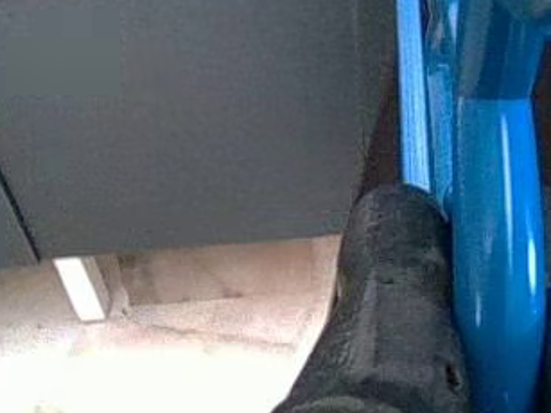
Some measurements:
Of point (483, 87) and point (162, 395), the one with the larger depth is point (162, 395).
Point (458, 234) sits 7 cm from the camera.
In this photo, of point (42, 327) and point (489, 351), the more distant one is point (42, 327).
Point (447, 320) is at a depth of 6 cm.
